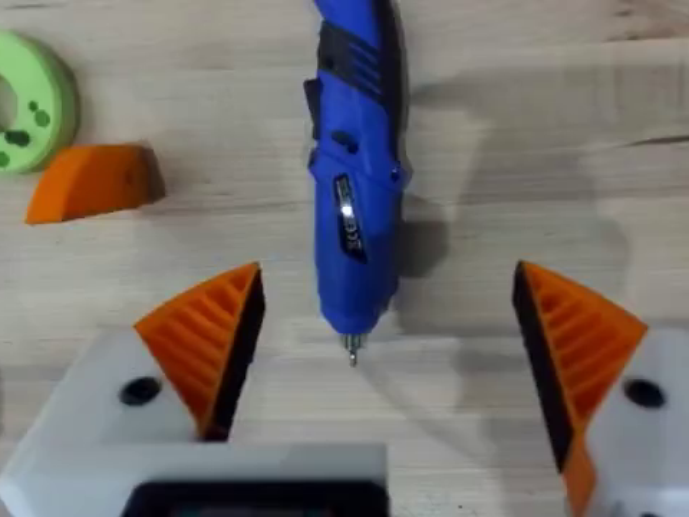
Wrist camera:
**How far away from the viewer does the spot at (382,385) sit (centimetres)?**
~35.8cm

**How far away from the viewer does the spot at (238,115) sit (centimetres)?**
~33.5cm

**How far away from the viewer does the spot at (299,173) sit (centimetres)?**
~33.7cm

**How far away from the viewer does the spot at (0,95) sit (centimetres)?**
~35.3cm

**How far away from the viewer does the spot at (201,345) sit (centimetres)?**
~15.0cm

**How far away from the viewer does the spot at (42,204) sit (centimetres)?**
~27.4cm

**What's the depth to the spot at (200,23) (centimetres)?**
~32.8cm

